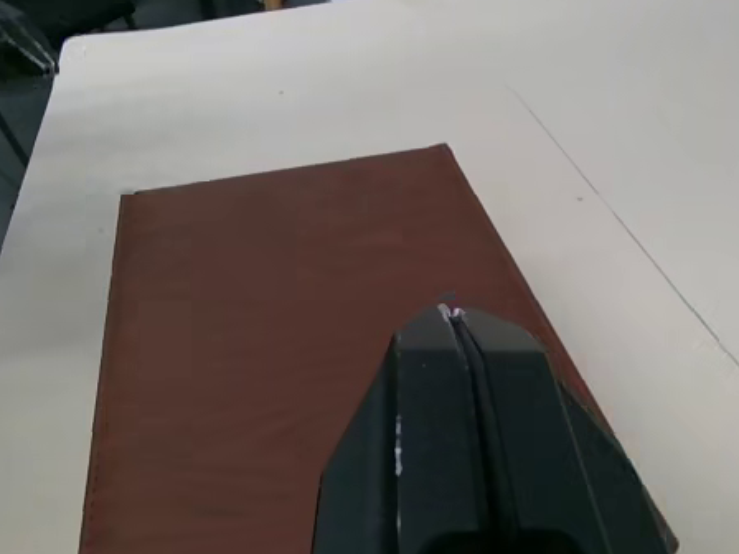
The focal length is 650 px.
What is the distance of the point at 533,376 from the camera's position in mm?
71

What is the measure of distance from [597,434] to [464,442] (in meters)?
0.016

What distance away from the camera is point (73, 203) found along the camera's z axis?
1.508 feet

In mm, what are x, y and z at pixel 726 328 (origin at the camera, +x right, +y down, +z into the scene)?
(187, 28, 328)

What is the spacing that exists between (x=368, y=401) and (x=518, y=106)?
1.606ft

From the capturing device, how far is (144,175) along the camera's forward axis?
47.8 centimetres

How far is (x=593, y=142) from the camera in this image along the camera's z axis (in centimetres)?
47.3

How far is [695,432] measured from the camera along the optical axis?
11.22 inches

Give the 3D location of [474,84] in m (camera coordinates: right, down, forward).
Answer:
(0.091, -0.166, 0.556)

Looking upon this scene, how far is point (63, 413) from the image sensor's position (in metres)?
0.315

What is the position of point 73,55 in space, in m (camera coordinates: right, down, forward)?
(-0.303, -0.226, 0.668)

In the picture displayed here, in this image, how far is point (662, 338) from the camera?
1.067ft

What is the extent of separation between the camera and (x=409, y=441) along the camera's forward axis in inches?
2.52

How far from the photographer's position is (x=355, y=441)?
0.070 metres

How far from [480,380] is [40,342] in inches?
13.74

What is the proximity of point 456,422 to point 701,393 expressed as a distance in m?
0.282
